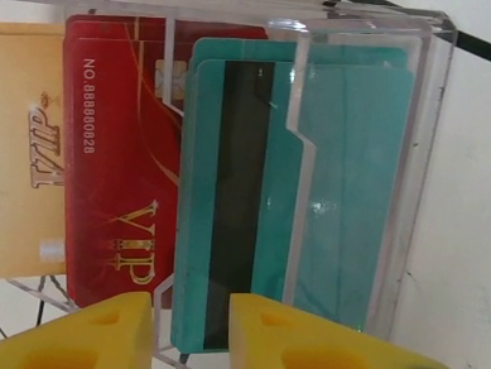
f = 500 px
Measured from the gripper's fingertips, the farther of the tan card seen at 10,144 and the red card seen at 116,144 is the tan card.
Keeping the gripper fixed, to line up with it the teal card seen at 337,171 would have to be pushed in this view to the left.
